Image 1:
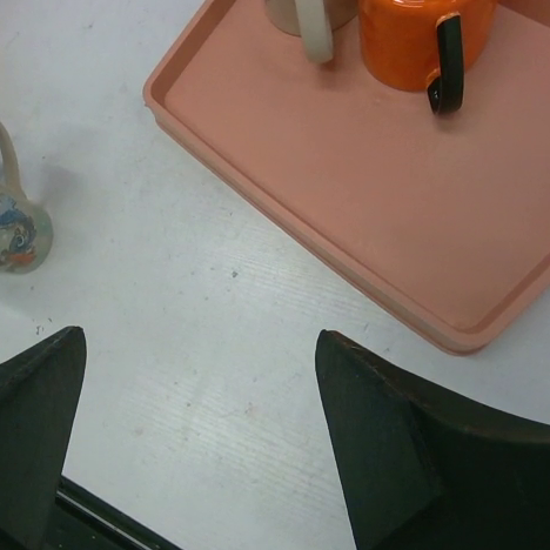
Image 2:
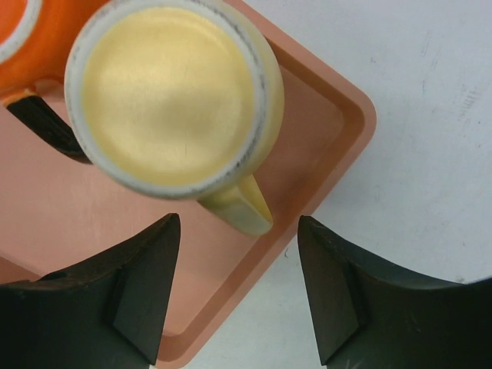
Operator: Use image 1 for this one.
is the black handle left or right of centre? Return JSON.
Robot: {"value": "right"}
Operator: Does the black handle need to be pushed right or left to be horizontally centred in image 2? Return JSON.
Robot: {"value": "right"}
